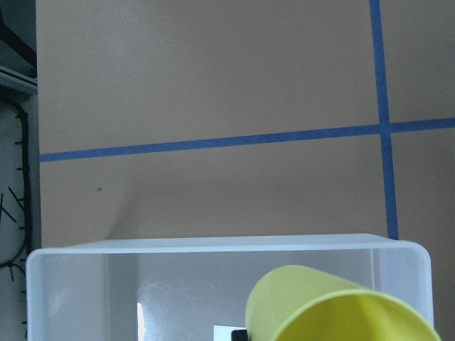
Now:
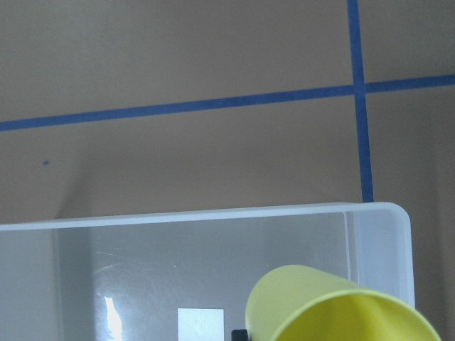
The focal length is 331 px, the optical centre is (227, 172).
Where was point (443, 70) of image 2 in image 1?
out of view
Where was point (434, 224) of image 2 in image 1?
out of view
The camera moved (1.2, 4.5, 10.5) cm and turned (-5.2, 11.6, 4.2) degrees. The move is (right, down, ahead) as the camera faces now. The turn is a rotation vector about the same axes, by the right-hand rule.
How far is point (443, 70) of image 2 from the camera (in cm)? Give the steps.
In image 1: out of view, so can't triangulate
Depth ≈ 26.0 cm
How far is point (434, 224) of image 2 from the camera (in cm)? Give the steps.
In image 1: out of view, so can't triangulate
Depth ≈ 26.6 cm
